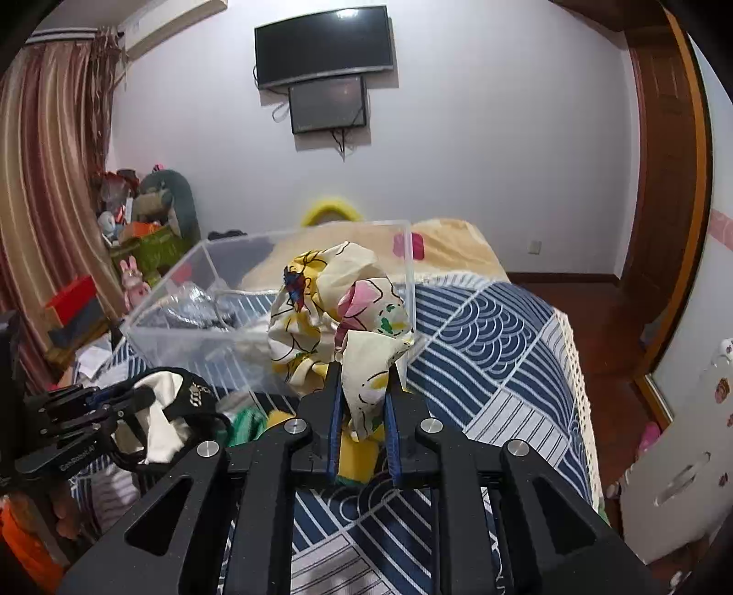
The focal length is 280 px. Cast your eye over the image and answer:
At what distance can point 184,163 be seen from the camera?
4.637ft

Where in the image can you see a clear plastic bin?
(271, 291)

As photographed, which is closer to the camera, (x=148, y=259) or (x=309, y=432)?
(x=309, y=432)

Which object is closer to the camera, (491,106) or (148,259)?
(491,106)

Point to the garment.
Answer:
[161,412]

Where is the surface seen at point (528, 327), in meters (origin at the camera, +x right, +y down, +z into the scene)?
(0.152, 0.020, 0.220)

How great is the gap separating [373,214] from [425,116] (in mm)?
638

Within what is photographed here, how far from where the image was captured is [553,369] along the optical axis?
188mm

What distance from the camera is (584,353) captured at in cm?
111.6

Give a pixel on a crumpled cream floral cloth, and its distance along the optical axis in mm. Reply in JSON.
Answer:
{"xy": [339, 311], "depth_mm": 120}

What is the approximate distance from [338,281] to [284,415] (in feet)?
0.294

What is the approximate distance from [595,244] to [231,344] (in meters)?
2.219

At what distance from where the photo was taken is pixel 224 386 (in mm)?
225

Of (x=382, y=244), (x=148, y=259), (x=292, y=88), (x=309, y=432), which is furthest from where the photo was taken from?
(x=148, y=259)

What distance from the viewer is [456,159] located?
1.332 meters

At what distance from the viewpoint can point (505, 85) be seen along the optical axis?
104.3cm

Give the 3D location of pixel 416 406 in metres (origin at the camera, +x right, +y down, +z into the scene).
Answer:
(0.019, 0.034, 0.089)

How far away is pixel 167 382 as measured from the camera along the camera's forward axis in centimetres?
17.5

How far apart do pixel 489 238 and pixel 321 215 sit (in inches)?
39.52

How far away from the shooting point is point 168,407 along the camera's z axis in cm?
14.4
